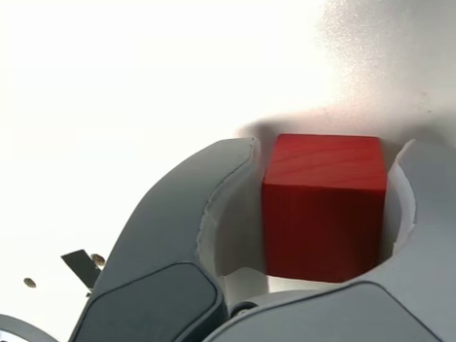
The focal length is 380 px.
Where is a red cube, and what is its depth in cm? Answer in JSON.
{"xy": [325, 181], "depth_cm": 11.7}
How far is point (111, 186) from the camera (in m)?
0.188
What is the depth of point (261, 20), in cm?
13.5
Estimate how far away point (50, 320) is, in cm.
26.1
